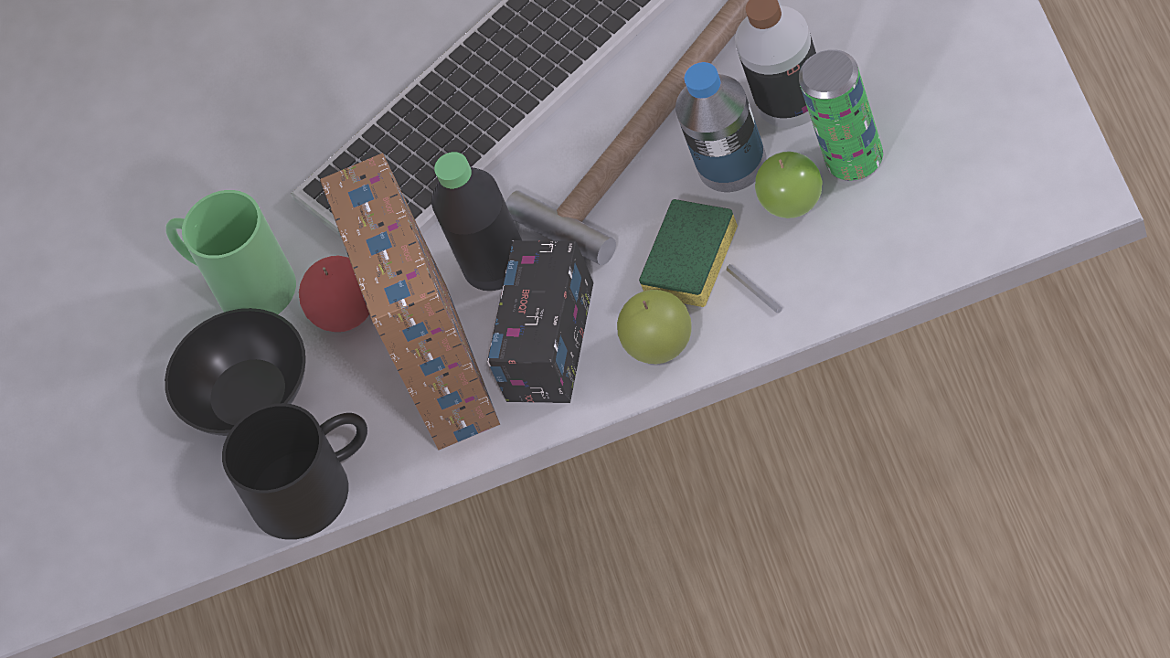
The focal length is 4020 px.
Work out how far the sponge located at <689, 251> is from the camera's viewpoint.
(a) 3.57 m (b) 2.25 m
(a) 3.57 m
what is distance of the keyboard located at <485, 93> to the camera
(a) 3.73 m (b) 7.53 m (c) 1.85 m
(a) 3.73 m
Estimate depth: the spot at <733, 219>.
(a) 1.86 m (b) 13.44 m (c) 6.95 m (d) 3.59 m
(d) 3.59 m
